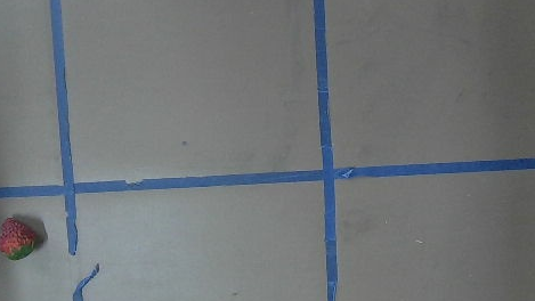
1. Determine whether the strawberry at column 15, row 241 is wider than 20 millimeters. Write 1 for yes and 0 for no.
1
